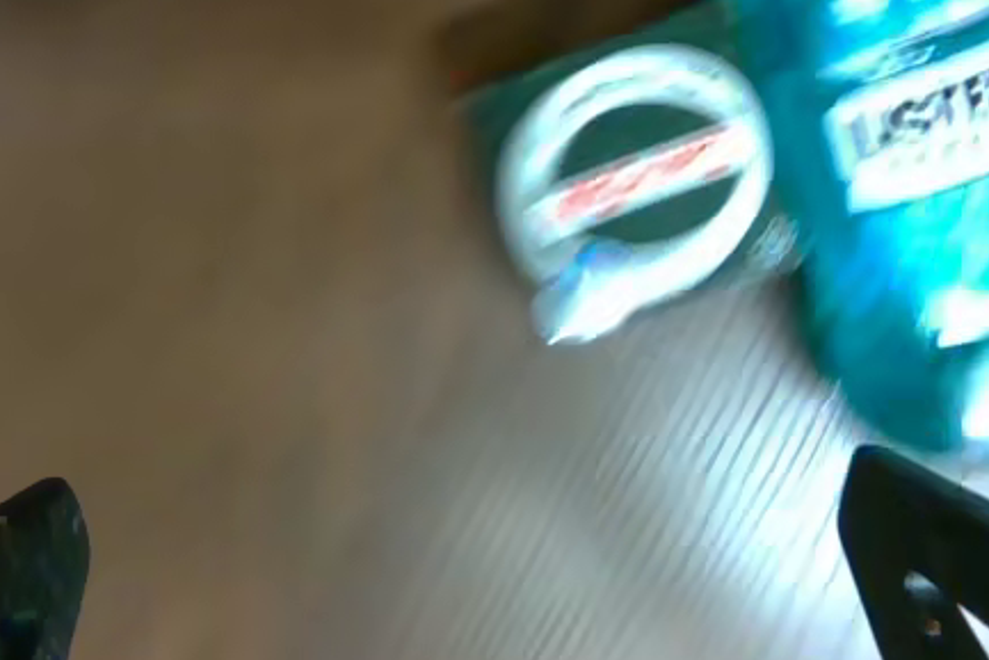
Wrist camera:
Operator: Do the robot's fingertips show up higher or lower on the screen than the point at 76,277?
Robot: In the photo, the robot's fingertips appear lower than the point at 76,277.
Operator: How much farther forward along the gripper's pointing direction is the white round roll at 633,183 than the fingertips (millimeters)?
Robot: Estimated 104 mm.
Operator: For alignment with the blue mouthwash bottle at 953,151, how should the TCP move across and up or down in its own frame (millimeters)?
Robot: To center the blue mouthwash bottle at 953,151 on the tool axis, the gripper moves 115 mm right and 24 mm up.
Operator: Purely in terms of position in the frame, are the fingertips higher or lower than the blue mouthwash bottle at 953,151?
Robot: The fingertips are lower in the frame.
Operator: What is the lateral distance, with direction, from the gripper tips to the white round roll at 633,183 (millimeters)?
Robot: Roughly 47 mm right for the white round roll at 633,183.
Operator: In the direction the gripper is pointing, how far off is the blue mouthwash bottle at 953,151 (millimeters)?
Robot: Approx. 90 mm.
